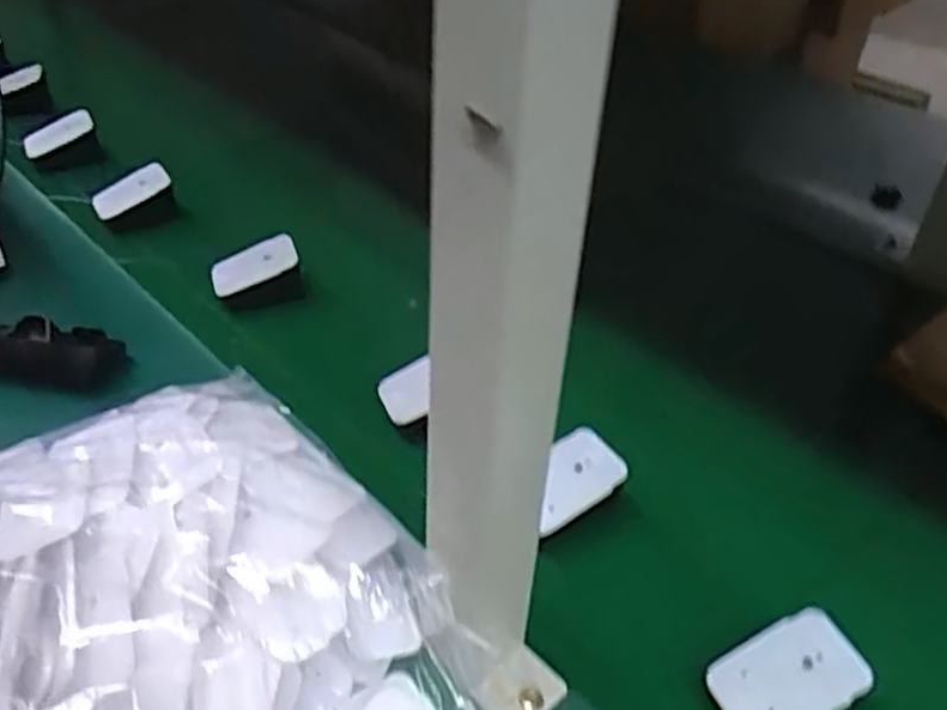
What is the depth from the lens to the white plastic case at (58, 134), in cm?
86.4
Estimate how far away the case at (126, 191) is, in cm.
79.4
